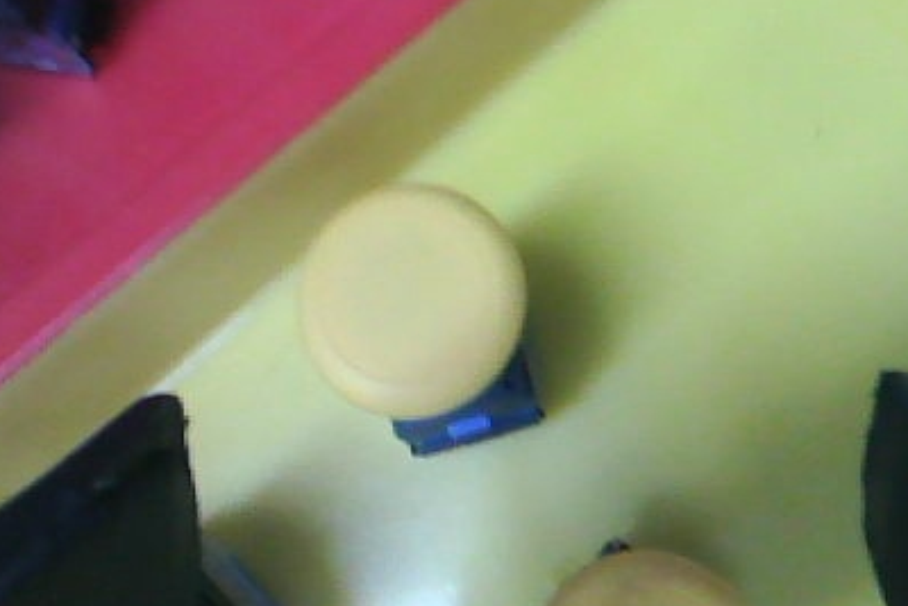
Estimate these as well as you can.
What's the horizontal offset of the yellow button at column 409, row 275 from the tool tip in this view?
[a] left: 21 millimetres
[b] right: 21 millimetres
a
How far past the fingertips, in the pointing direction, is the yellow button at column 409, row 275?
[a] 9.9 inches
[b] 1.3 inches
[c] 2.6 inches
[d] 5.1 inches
c
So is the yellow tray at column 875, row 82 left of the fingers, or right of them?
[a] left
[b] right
b
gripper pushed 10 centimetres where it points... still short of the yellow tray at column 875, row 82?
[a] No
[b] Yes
b
